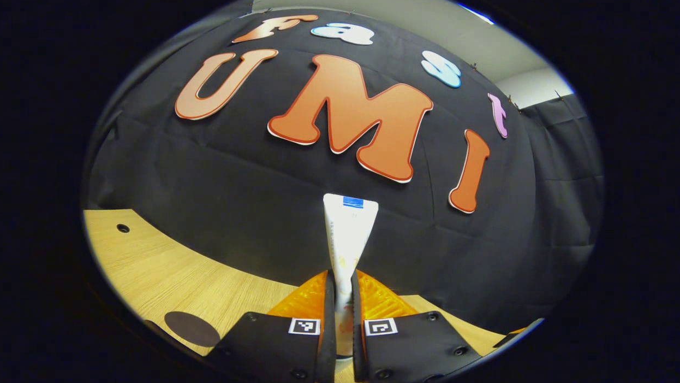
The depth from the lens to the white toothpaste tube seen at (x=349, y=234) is 12.4cm.
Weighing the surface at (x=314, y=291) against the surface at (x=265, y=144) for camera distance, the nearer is the surface at (x=314, y=291).
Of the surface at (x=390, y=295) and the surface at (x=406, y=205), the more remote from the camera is the surface at (x=406, y=205).
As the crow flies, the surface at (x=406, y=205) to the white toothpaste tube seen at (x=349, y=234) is 37.2cm.
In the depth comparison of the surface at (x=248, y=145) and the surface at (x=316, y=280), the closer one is the surface at (x=316, y=280).
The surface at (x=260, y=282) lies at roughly 39.7cm from the camera.
